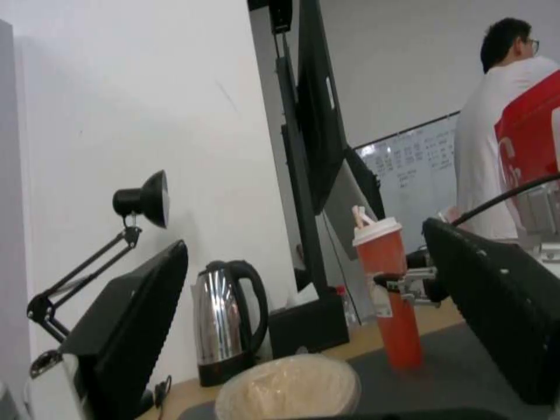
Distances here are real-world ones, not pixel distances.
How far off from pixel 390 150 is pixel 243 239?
235.5 cm

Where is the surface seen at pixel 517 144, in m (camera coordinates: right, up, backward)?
(0.403, 0.089, -0.468)

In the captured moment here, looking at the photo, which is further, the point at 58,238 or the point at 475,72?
the point at 475,72

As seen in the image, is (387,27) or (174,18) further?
(387,27)

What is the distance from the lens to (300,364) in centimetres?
41.1

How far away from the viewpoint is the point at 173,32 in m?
0.975

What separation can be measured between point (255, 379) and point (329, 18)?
3107mm

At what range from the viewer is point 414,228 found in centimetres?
289.6

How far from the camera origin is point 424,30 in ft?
9.447

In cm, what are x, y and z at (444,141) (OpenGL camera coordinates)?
(168.1, 55.7, -281.8)

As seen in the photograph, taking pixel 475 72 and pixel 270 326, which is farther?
pixel 475 72

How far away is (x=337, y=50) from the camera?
2893 millimetres

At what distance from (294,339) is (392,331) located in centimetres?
32.3

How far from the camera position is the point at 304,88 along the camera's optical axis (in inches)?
42.02

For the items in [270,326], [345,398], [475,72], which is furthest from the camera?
[475,72]

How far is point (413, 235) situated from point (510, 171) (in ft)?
8.610

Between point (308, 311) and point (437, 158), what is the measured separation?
2.629m

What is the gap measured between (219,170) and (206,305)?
0.338 metres

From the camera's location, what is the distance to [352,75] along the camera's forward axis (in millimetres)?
2868

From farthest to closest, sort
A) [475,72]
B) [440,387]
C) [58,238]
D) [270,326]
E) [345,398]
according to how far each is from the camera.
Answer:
[475,72]
[58,238]
[270,326]
[440,387]
[345,398]

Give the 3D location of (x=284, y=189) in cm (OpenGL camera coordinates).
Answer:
(6.3, 18.8, -284.7)

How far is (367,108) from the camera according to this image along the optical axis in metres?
2.842

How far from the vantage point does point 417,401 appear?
358 millimetres
